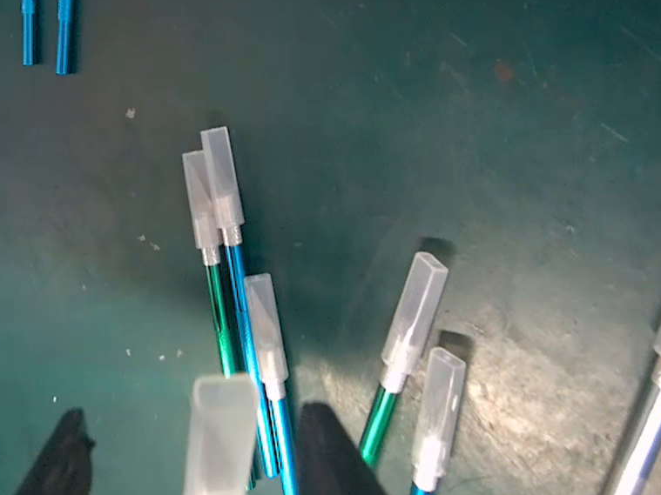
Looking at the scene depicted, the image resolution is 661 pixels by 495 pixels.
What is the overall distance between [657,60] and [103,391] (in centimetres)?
27.7

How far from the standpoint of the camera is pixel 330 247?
9.70 inches

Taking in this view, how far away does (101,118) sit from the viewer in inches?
10.89

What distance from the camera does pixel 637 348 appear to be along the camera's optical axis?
0.216 metres

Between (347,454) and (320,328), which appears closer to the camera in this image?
(347,454)

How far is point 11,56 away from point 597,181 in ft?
0.931

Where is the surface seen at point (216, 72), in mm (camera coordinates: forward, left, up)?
(246, 49, 71)

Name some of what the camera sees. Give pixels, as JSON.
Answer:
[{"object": "cap", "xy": [217, 459]}]

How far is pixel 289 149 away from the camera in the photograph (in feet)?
0.795

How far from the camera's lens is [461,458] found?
0.247 m

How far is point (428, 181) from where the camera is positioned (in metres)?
0.225

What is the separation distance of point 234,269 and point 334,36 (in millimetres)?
100

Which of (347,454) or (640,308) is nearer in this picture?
(347,454)

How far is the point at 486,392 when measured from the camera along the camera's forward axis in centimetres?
23.7

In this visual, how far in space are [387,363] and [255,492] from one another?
3.83 inches

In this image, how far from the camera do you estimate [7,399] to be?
13.90 inches

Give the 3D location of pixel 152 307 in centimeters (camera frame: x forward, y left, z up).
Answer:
(29.0, 8.9, -2.7)

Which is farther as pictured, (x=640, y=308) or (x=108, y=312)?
(x=108, y=312)
